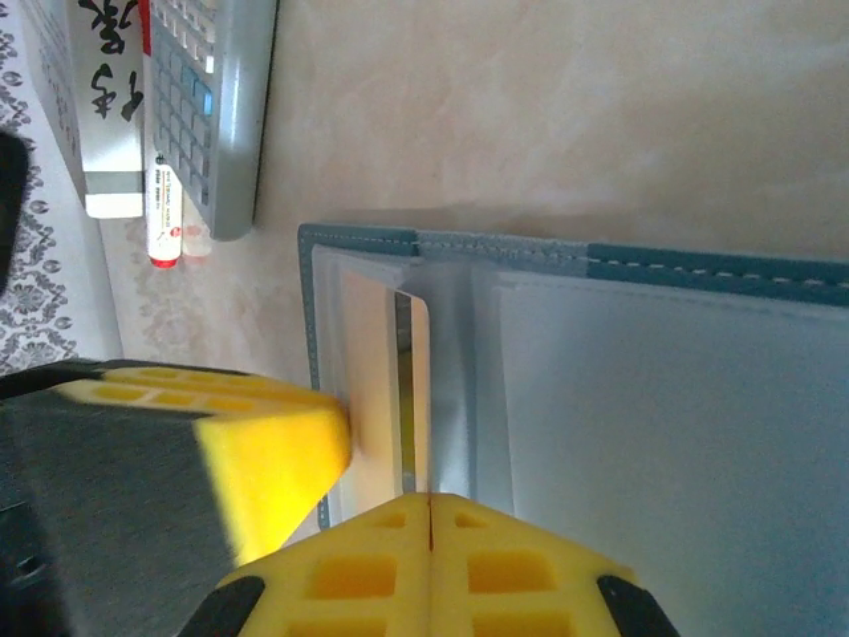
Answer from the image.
What's the lateral misalignment of the silver calculator relative to the jaws? I need it in metres. A rough figure will do. Answer: Left by 0.06 metres
I'm the arm. In my wrist camera, how far is the silver calculator above or below where I'm pointing? I need it in metres. A rough figure will do. Answer: Up by 0.08 metres
